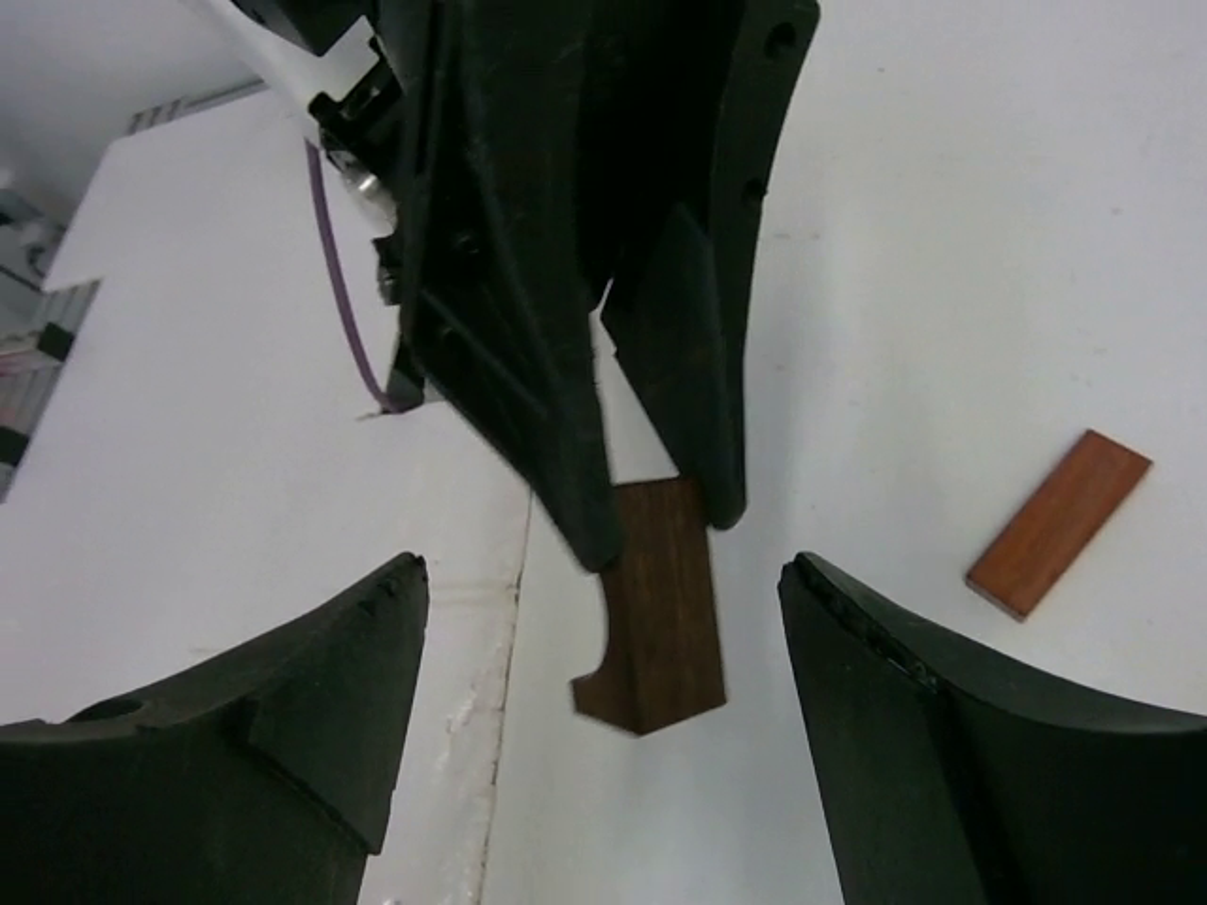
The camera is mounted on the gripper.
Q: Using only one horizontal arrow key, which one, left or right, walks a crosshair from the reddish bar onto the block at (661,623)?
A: left
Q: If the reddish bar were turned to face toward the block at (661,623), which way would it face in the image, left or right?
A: left
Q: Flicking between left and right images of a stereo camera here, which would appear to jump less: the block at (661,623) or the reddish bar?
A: the reddish bar
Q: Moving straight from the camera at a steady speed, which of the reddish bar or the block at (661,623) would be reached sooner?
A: the block
